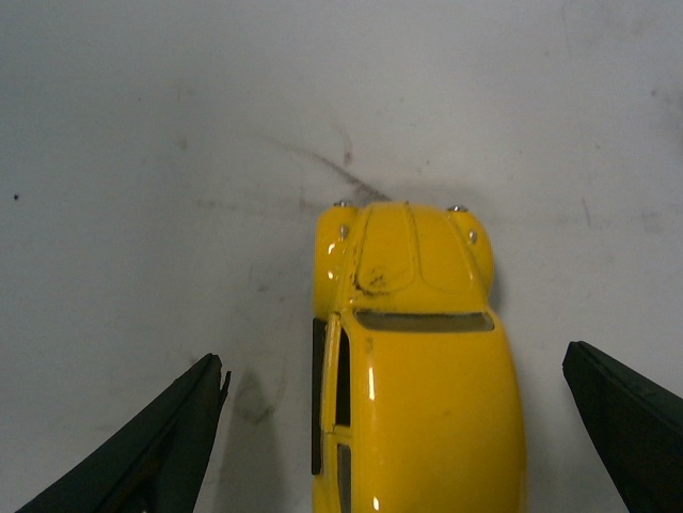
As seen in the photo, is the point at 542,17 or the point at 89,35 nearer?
the point at 89,35

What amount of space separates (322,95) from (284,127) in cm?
1.9

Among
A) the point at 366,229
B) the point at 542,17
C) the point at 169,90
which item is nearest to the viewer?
the point at 366,229

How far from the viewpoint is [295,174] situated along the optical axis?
0.439 feet

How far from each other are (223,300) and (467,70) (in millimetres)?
122

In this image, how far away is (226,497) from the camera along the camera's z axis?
4.03 inches

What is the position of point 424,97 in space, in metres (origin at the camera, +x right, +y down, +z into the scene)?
(0.029, -0.058, 0.151)

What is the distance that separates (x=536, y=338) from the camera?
0.126 meters

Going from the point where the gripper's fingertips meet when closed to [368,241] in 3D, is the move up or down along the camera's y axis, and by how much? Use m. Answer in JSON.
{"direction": "up", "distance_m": 0.027}

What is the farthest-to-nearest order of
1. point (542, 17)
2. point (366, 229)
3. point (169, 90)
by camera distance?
point (542, 17) > point (169, 90) > point (366, 229)

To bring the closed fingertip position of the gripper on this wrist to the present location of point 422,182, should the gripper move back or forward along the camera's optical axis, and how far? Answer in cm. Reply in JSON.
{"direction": "forward", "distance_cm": 3.9}

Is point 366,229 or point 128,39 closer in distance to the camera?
point 366,229

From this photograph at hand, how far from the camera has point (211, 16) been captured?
0.151 metres

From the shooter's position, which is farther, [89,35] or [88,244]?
[89,35]

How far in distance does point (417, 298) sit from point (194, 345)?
0.198 ft

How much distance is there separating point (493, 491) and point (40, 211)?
13.3 centimetres

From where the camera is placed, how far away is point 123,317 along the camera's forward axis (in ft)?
0.370

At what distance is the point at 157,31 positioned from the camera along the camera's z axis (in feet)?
0.476

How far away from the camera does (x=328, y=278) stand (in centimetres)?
10.6

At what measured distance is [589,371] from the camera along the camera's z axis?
0.090 metres

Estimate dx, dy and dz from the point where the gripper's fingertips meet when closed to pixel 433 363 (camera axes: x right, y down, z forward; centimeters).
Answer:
(1.0, -0.3, -1.8)

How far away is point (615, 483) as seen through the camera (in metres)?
0.085

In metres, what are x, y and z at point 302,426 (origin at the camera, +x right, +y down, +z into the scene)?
(-0.010, 0.043, 0.109)

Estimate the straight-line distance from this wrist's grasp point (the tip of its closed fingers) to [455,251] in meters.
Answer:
0.032

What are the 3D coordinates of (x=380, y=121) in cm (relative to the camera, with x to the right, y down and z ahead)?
(1.3, -4.8, 14.5)

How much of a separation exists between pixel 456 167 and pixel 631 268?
0.218ft

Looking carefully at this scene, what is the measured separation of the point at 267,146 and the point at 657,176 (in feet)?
0.460
